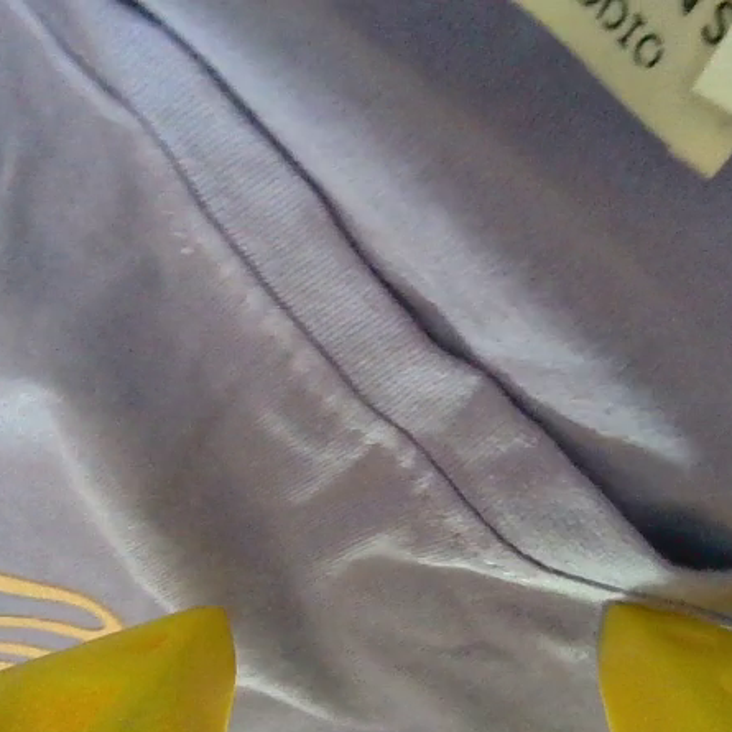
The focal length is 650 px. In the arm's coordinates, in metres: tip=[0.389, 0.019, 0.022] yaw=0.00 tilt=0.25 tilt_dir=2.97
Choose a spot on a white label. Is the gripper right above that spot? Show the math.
White label: pixel (716, 76)
Going straight down, the gripper lands at: (426, 602)
Error right in the picture ≈ 0.030 m
Error up in the picture ≈ 0.073 m
Picture right, in the arm's axes = (cos(yaw), sin(yaw)) = (cos(0.00), sin(0.00)) = (1.000, 0.000)
Picture up, in the arm's axes = (-sin(yaw), cos(yaw)) = (0.000, 1.000)
Move = error right × picture right + error up × picture up = 0.030 × (1.000, 0.000) + 0.073 × (0.000, 1.000) = (0.030, 0.073) m
New position = tip + move = (0.389, 0.019) + (0.030, 0.073) = (0.419, 0.092) m
Length of the move = √(0.030² + 0.073²) = 0.079 m
Lined up (within 0.02 m)? 0.079 ≥ 0.02, so no
